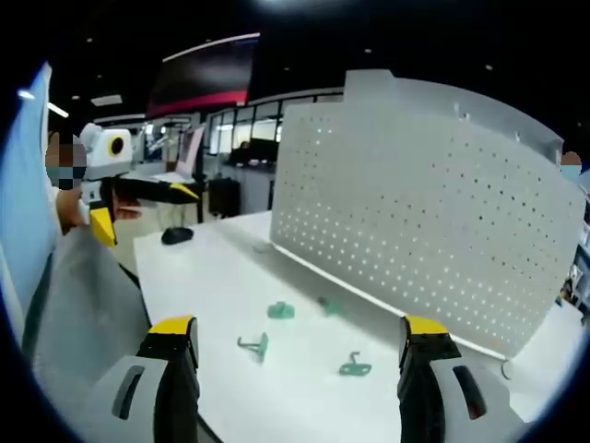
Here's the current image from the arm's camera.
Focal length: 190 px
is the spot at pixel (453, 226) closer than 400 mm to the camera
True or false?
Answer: true
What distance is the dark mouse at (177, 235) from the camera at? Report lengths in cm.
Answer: From the viewpoint of this photo, the dark mouse at (177, 235) is 46.0 cm away.
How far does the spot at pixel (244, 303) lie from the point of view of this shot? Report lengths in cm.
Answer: In camera coordinates, the spot at pixel (244, 303) has a depth of 32.2 cm.
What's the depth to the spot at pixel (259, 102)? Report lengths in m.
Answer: The depth of the spot at pixel (259, 102) is 4.309 m.
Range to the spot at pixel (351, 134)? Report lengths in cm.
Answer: The spot at pixel (351, 134) sits 32.7 cm from the camera.
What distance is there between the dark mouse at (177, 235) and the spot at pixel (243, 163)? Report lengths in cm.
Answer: From the dark mouse at (177, 235) to the spot at pixel (243, 163) it is 260.1 cm.
